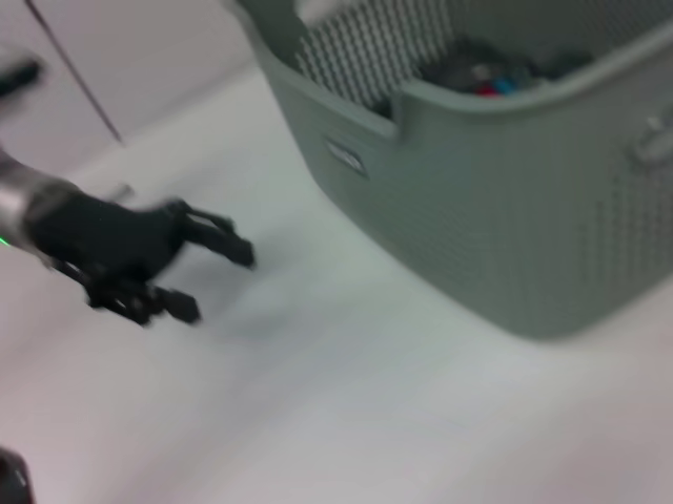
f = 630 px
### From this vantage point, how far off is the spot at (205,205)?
66.0cm.

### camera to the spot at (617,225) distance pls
34.8cm.

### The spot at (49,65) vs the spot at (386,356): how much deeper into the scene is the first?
35.6cm.

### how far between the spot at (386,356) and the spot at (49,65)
61.2cm.

